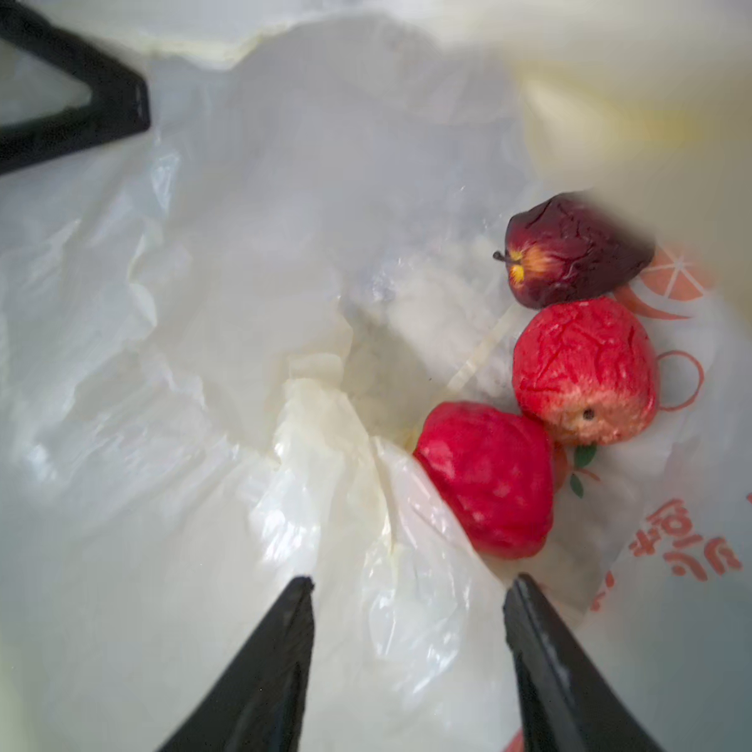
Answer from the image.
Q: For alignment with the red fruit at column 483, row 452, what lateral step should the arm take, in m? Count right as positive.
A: 0.032
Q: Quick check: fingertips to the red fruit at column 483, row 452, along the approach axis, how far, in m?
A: 0.088
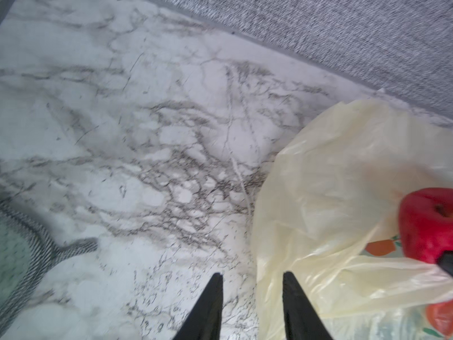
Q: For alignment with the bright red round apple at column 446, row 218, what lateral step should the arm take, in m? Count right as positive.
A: 0.177
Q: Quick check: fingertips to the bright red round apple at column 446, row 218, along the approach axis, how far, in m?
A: 0.072
